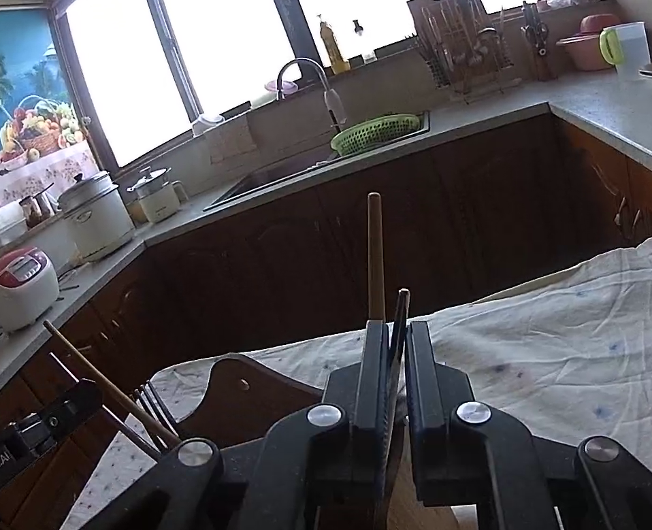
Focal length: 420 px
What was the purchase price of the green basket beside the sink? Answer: The photo cannot reveal its price.
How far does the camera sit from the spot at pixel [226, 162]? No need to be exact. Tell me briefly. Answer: Depth: 1.9 meters.
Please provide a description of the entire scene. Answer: The photo shows a kitchen with dark wooden cabinets beneath a light countertop that holds a sink, pots and other kitchenware, with bright windows behind it. In the foreground, black gripper jaws extend over a table covered with a pale patterned cloth. Several utensils, including a fork, are also visible near the gripper.
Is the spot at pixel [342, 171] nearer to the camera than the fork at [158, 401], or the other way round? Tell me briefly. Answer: The fork at [158, 401], by the look of it.
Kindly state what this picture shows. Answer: The picture shows a kitchen viewed from behind a black gripper, with a cloth-covered table in front of a counter fitted with a sink.
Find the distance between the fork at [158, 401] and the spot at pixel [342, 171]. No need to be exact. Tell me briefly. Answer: Estimated: 1.1 meters.
